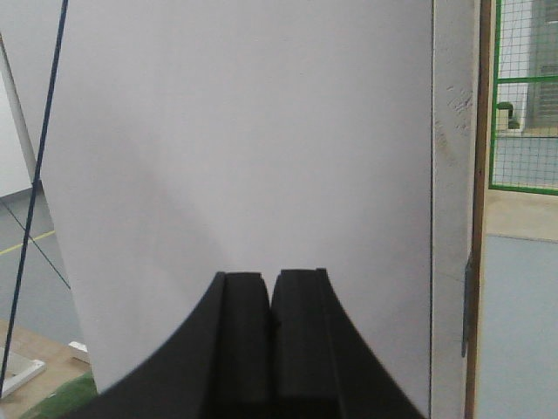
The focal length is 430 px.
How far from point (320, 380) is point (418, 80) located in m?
0.38

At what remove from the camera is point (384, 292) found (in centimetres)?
49.3

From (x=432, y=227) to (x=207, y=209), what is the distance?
27.1 centimetres

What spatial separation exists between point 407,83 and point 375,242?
0.563 ft

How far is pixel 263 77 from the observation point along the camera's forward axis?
0.46 m

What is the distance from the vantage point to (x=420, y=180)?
0.43 metres

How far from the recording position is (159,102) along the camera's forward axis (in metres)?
0.53

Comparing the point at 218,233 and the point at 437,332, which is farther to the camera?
the point at 218,233

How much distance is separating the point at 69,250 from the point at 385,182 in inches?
20.94

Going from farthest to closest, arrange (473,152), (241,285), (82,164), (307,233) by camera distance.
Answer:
(82,164) → (307,233) → (473,152) → (241,285)

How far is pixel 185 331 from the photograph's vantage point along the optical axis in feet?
0.28

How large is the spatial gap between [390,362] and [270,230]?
0.21m

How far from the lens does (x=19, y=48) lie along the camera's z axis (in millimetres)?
605

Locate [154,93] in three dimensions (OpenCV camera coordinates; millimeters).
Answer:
(-139, -119, 529)

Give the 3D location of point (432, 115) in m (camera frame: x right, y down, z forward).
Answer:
(0.154, -0.071, 0.409)

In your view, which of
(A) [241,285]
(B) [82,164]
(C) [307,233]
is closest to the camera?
(A) [241,285]

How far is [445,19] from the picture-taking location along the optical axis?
0.36 metres

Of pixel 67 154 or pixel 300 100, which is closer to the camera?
pixel 300 100

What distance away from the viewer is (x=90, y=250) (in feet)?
2.25

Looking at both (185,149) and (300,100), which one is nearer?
(300,100)

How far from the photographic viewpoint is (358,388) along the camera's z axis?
0.227ft

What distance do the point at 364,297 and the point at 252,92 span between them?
0.876 ft

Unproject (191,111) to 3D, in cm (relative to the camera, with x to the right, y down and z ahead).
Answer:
(-9.2, -9.5, 51.5)
